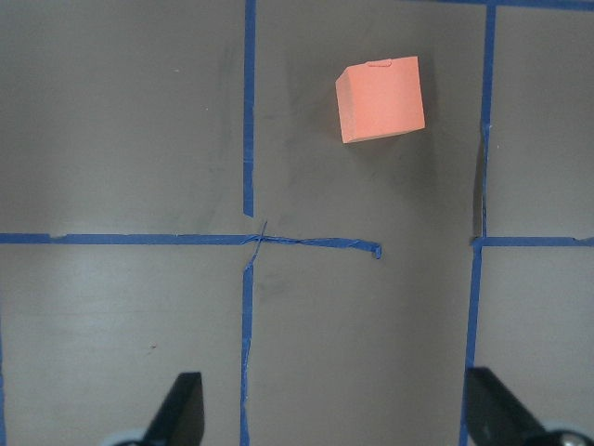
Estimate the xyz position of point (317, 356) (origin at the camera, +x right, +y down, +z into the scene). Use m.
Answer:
(0.020, 0.138, 0.448)

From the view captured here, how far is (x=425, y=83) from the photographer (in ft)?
1.41

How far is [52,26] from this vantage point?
1.288ft

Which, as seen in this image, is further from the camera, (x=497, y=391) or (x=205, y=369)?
(x=205, y=369)

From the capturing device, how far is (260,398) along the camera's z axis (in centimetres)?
44.8

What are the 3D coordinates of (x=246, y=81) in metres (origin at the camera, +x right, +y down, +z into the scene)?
(-0.050, -0.136, 0.414)

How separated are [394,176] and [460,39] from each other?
0.15 metres

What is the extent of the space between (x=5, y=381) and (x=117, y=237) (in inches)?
7.28

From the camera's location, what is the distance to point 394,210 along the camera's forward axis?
439mm

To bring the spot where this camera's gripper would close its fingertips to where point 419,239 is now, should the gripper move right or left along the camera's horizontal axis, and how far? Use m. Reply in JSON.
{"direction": "right", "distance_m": 0.113}

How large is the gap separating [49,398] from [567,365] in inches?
21.55

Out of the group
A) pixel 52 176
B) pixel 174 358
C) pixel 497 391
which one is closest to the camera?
pixel 497 391

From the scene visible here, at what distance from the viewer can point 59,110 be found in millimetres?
403

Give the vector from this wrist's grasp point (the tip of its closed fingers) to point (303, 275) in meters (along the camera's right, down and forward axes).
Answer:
(-0.007, -0.004, 0.278)

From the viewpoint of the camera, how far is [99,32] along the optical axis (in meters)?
0.40

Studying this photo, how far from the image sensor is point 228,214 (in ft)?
1.40

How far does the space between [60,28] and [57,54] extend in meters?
0.02

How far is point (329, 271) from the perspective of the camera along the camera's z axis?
440 millimetres

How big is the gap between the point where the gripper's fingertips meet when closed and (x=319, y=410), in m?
0.33

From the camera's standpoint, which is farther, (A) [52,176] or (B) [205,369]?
(B) [205,369]

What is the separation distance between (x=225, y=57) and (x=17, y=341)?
0.34 m

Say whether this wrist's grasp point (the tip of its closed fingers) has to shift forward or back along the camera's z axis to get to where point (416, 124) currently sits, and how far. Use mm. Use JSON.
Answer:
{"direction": "forward", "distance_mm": 213}

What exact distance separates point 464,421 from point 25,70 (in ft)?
1.88

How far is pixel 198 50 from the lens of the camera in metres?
0.41

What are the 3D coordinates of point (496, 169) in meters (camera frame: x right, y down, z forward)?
(0.202, -0.055, 0.443)

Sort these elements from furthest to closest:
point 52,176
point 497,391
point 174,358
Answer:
point 174,358 > point 52,176 > point 497,391
